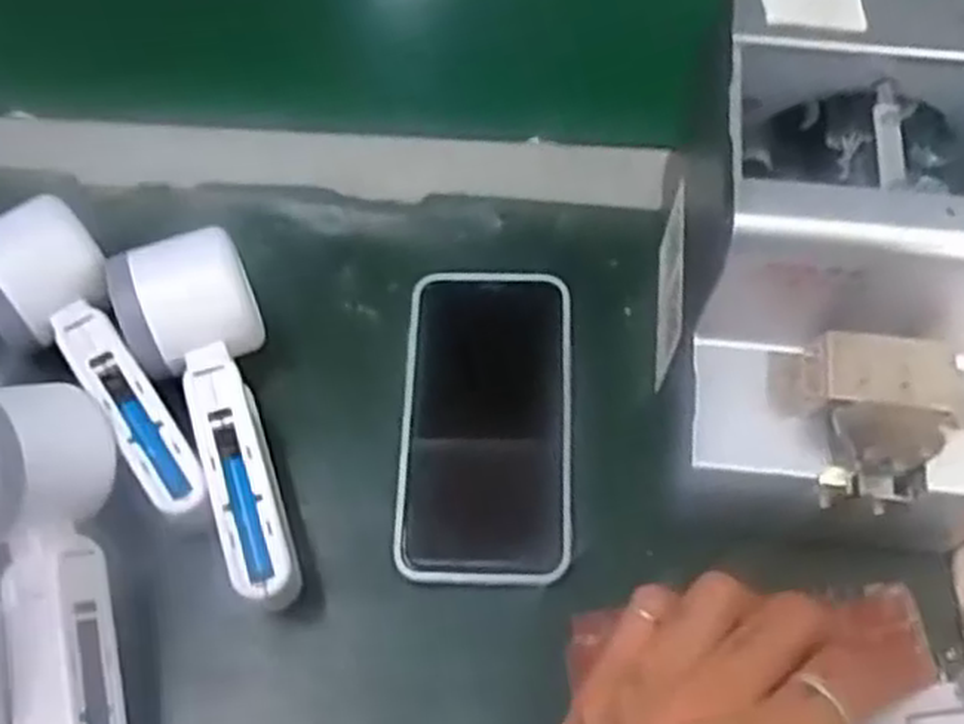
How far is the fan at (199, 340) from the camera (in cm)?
39.9
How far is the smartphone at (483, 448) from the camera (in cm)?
42.6
